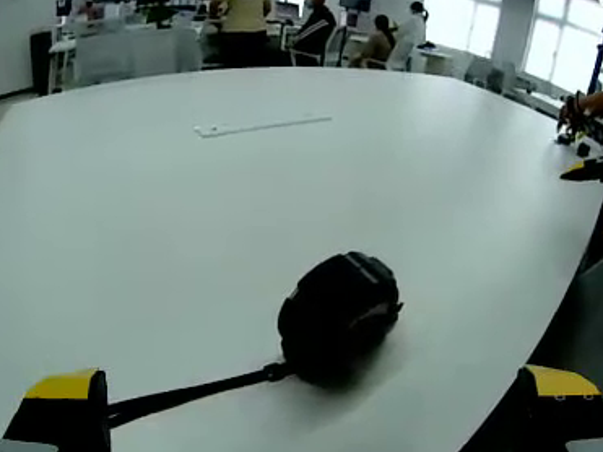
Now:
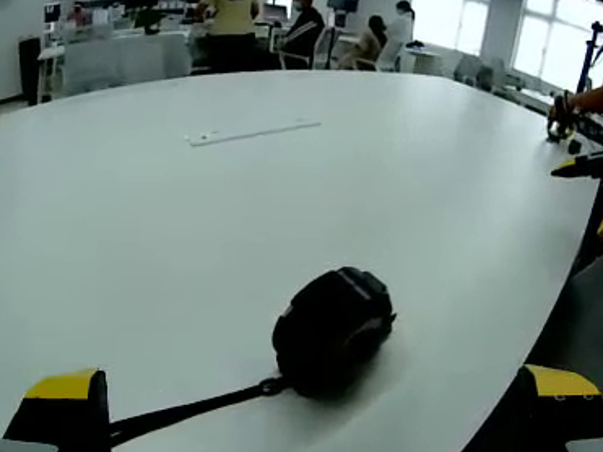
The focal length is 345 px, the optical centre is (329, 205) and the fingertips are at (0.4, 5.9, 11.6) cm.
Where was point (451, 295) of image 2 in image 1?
[458, 287]
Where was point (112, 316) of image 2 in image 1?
[117, 303]
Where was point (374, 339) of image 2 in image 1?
[380, 326]
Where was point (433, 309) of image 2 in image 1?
[442, 301]
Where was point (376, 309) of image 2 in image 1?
[382, 295]
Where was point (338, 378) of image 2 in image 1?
[343, 364]
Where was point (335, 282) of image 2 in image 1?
[342, 264]
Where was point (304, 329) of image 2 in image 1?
[310, 312]
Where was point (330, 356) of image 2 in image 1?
[336, 340]
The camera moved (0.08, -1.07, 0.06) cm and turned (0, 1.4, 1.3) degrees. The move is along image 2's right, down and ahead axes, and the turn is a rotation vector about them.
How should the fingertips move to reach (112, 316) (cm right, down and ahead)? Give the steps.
In image 1: (117, 303)
Lens distortion: too large to triangulate
Depth ≈ 25.4 cm
Right of the camera ≈ -19.5 cm
Down from the camera ≈ 9.9 cm
Offset = (right, down, depth) − fingertips = (-19.5, 9.9, 25.4) − (0.4, 5.9, 11.6) = (-19.9, 4.0, 13.8) cm
Would the fingertips close on that exact spot? no
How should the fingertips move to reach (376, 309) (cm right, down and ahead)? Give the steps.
In image 1: (382, 295)
Lens distortion: too large to triangulate
Depth ≈ 21.4 cm
Right of the camera ≈ 3.0 cm
Down from the camera ≈ 6.7 cm
Offset = (right, down, depth) − fingertips = (3.0, 6.7, 21.4) − (0.4, 5.9, 11.6) = (2.6, 0.8, 9.8) cm
Would the fingertips close on that exact spot? no
